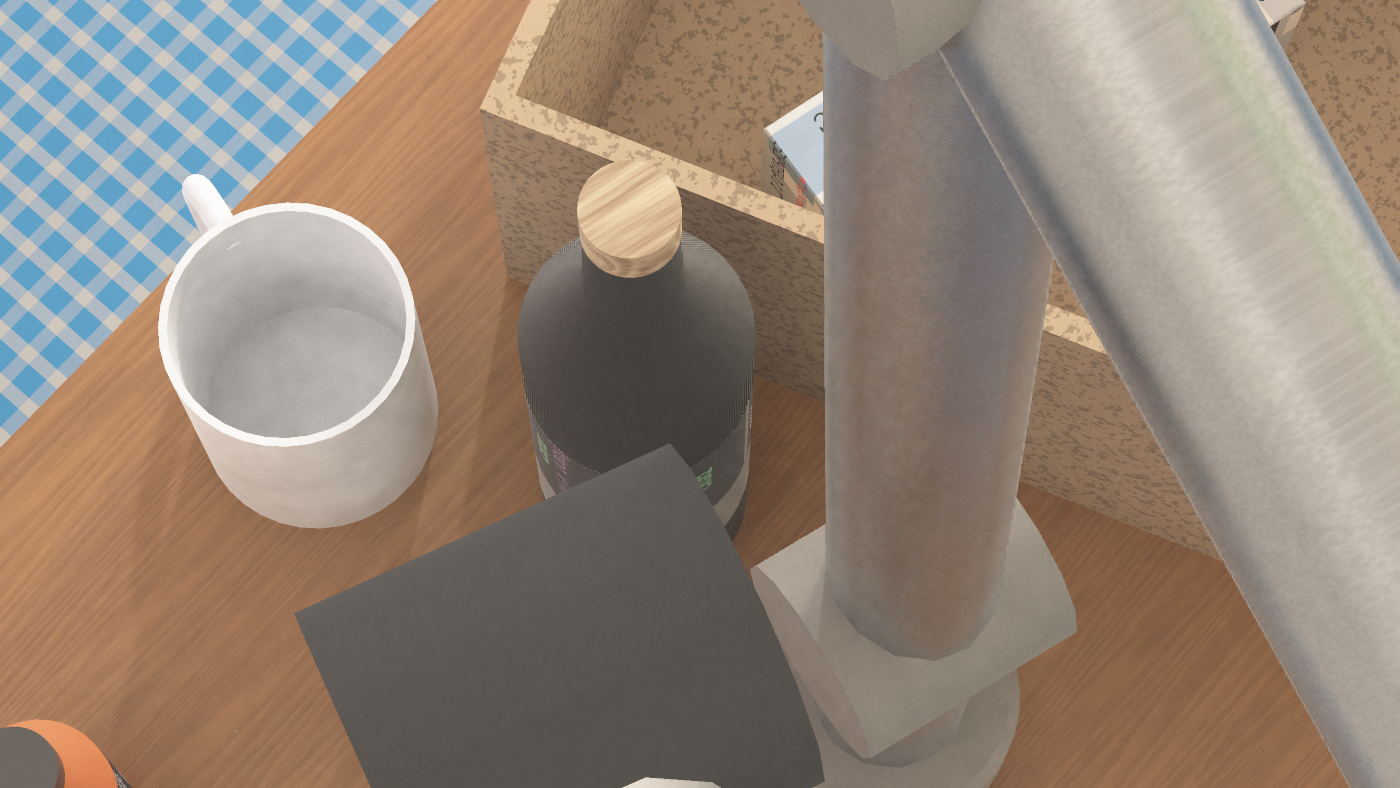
Between the bottle at column 639, row 344 and the mug at column 298, row 359, the greater distance from the camera belongs to the mug.
Between point column 335, row 282 and point column 1304, row 695, the one lying at greater depth is point column 335, row 282.
The distance from the bottle at column 639, row 344 to the mug at column 298, row 359 is 0.27 meters.
